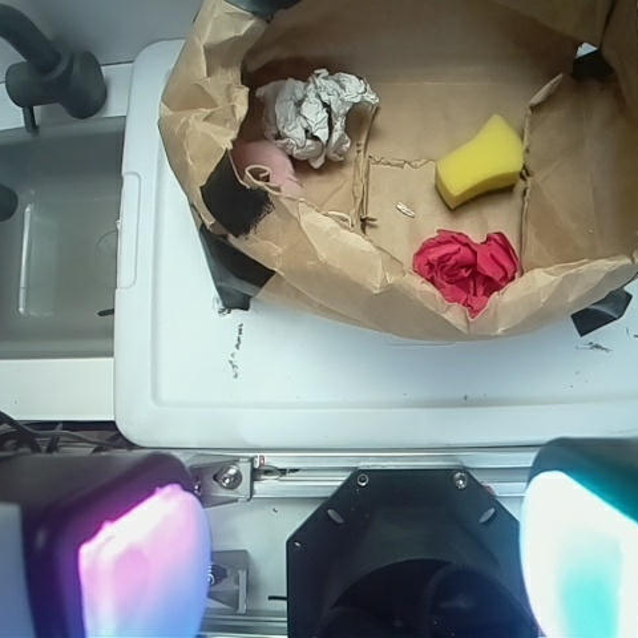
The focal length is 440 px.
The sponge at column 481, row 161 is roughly 1.4 inches across.
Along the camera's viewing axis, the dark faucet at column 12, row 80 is 11.3 inches out.
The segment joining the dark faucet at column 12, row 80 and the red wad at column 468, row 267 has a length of 13.5 inches.
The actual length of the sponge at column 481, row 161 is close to 2.3 inches.
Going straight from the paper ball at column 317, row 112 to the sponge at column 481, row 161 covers 4.1 inches.
